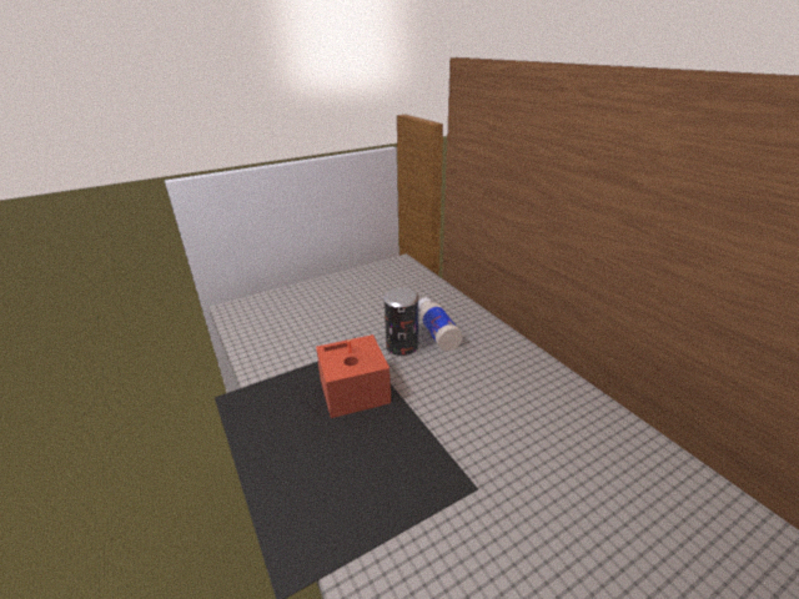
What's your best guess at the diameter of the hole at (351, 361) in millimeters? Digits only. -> 25
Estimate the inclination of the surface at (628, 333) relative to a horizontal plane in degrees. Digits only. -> 90
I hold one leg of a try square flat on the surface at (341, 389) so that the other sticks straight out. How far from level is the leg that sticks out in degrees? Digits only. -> 0
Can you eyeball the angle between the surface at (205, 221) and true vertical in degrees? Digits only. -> 0
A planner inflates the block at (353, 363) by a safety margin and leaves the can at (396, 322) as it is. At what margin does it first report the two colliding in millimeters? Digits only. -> 50
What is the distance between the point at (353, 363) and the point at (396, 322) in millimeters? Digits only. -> 122
